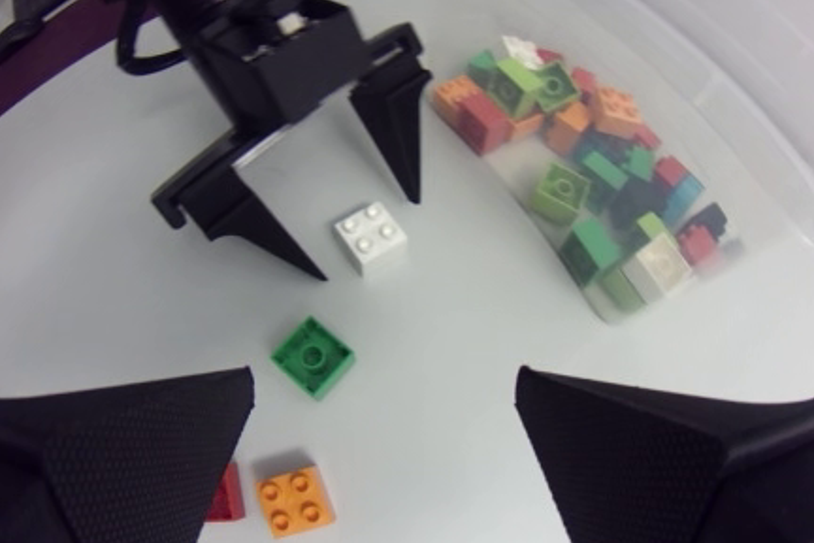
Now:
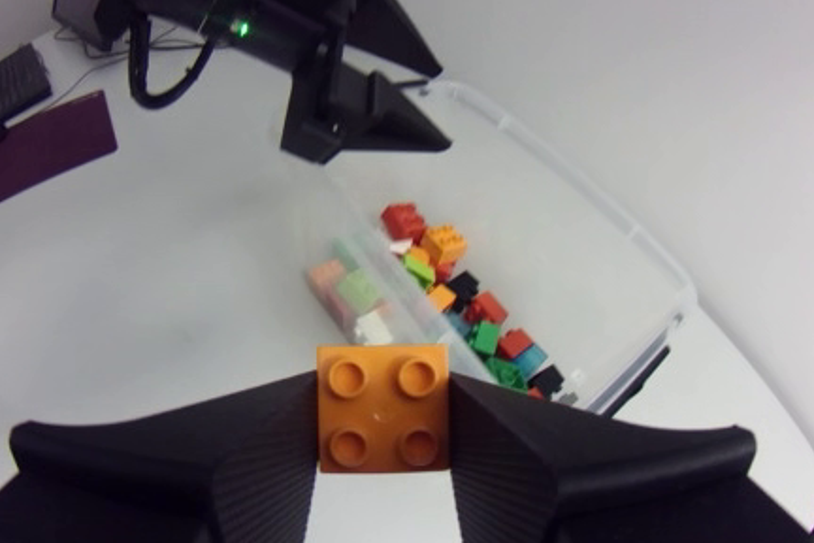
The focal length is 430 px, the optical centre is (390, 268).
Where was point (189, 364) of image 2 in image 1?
[285, 201]
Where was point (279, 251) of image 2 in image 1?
hidden
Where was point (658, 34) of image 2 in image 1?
out of view
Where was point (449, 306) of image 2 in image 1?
[598, 125]
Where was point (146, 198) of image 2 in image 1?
hidden
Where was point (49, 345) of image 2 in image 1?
[102, 210]
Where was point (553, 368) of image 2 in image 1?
[715, 206]
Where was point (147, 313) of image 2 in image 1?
hidden
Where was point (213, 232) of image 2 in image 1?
hidden
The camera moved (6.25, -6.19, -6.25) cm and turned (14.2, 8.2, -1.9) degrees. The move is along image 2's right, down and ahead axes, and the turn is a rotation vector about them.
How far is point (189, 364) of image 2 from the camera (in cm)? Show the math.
In image 1: (285, 201)
Lens distortion: too large to triangulate
Estimated depth ≈ 33.4 cm
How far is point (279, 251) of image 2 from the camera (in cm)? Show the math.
In image 1: hidden, so can't triangulate
Estimated depth ≈ 43.3 cm
